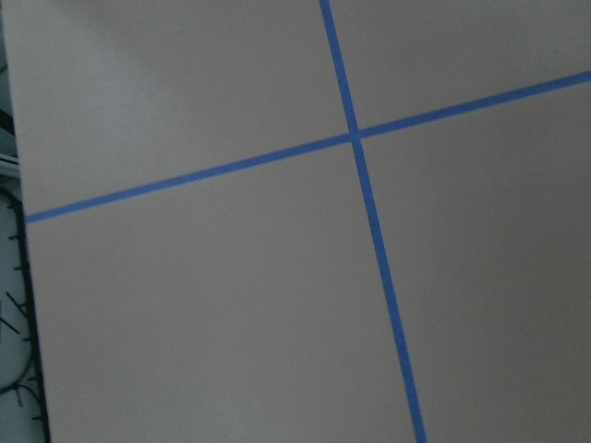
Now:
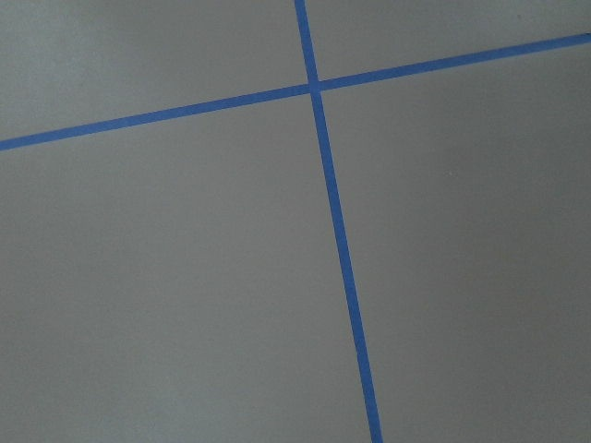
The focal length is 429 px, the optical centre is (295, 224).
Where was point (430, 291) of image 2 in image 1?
[478, 326]
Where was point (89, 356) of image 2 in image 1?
[165, 389]
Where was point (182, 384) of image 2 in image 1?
[246, 415]
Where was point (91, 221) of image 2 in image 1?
[162, 267]
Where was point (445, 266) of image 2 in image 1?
[492, 301]
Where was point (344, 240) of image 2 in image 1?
[390, 279]
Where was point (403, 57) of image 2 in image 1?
[438, 101]
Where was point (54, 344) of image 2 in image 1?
[135, 378]
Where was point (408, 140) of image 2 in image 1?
[448, 180]
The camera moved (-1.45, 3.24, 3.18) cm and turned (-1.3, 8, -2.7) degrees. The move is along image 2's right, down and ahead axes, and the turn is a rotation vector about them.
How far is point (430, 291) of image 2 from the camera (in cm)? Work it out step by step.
Same point in image 1: (478, 326)
Lens distortion: small
With the camera's turn undone = (478, 326) rotated by (1.3, -8, 2.7) degrees = (406, 318)
Shift in y = 318 - 291 = 27 px
Pixels from centre = 318 - 224 = 94 px
Depth = (focal length * move down - pixels from centre * move ahead) / shift = (429 * 3.24 - 94 * 3.18) / 27 = (1389.96 - 298.92) / 27 = 1091.04 / 27 = 40.4 cm
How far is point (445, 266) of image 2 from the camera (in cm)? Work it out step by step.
Same point in image 1: (492, 301)
Lens distortion: small
With the camera's turn undone = (492, 301) rotated by (1.3, -8, 2.7) degrees = (420, 295)
Shift in y = 295 - 266 = 29 px
Pixels from centre = 295 - 224 = 71 px
Depth = (focal length * move down - pixels from centre * move ahead) / shift = (429 * 3.24 - 71 * 3.18) / 29 = (1389.96 - 225.78) / 29 = 1164.18 / 29 = 40.1 cm
